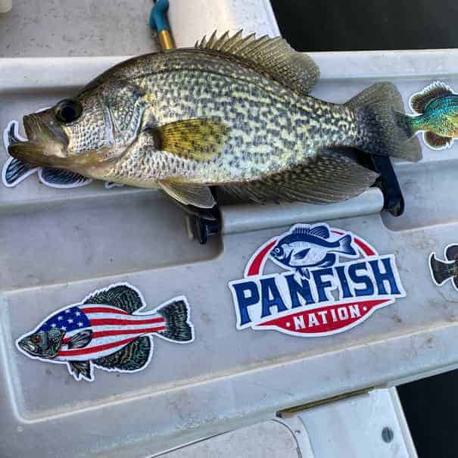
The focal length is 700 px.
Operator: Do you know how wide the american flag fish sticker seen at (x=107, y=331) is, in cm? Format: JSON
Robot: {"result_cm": 4.9}
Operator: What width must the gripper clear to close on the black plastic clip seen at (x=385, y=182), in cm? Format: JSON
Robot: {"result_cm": 1.5}
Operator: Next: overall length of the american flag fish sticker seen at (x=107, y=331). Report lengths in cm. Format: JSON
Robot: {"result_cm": 10.2}
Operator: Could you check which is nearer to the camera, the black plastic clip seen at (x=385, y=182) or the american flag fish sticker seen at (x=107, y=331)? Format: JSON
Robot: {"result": "american flag fish sticker"}
